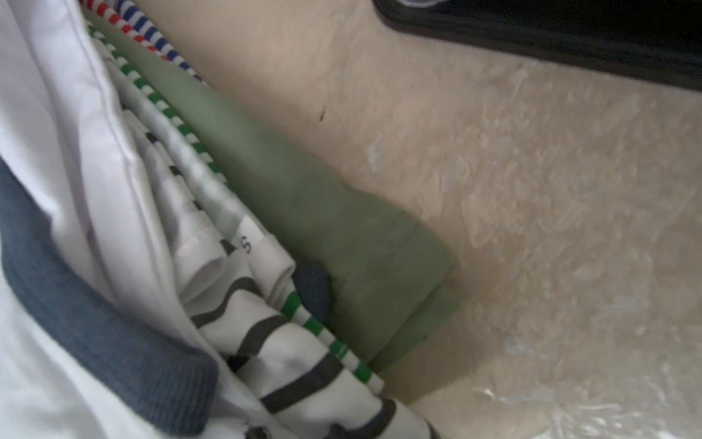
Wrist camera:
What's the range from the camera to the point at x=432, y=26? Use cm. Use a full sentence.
From where the picture was taken, the point at x=432, y=26 is about 12.9 centimetres away.
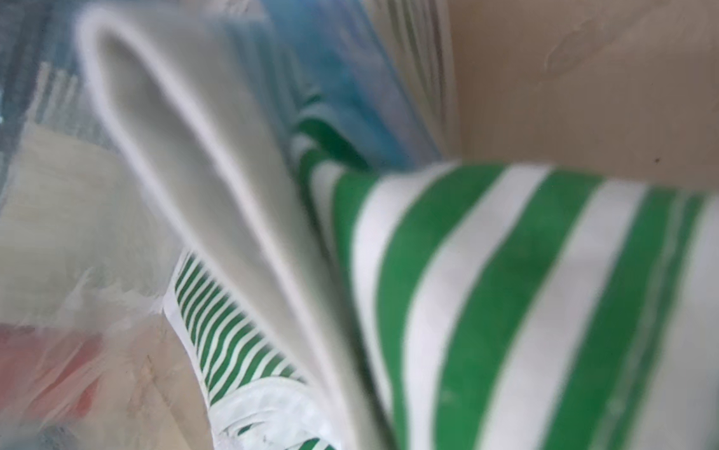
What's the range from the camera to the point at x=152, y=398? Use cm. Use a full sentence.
From where the picture was taken, the point at x=152, y=398 is about 36.6 centimetres away.
